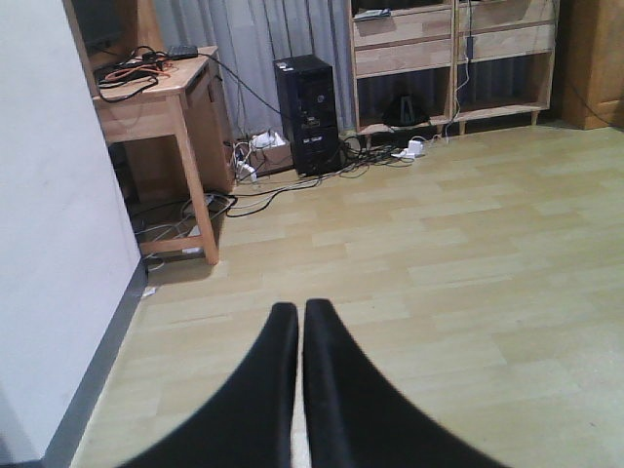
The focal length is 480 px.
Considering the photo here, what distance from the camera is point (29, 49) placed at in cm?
110.6

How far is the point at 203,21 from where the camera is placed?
3076mm

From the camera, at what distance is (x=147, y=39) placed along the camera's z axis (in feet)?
7.415

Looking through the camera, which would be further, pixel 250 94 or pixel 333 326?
pixel 250 94

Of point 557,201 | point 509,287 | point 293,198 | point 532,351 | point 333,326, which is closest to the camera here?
point 333,326

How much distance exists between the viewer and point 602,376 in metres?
1.249

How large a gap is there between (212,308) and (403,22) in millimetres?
1997

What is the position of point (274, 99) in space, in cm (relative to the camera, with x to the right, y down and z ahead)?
(-17.5, -76.3, 325.3)

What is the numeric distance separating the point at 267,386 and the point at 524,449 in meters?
1.240

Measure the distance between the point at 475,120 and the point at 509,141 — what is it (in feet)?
1.392

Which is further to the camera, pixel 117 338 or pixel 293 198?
pixel 293 198

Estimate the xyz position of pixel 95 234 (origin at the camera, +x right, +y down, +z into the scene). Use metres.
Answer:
(-0.581, 0.060, 1.376)

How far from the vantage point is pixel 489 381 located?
1280 mm

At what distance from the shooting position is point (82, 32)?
1524 millimetres

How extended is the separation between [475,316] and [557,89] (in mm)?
2199

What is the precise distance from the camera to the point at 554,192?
2.210 m

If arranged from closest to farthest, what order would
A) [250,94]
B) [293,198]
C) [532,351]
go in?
[532,351]
[293,198]
[250,94]

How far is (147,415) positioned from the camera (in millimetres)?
1216

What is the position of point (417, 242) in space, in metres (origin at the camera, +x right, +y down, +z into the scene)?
(0.476, 0.118, 1.966)

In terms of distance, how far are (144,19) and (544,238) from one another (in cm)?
194.4

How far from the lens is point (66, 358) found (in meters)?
1.141

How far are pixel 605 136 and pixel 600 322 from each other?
1724mm

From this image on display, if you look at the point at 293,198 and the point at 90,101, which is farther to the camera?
the point at 293,198
